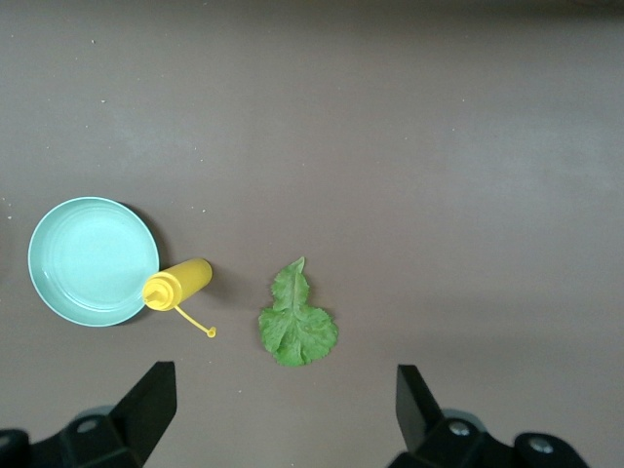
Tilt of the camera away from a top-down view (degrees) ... 5
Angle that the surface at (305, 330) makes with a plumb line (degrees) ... 81
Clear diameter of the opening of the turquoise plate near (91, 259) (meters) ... 0.184
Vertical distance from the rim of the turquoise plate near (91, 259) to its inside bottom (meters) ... 0.019
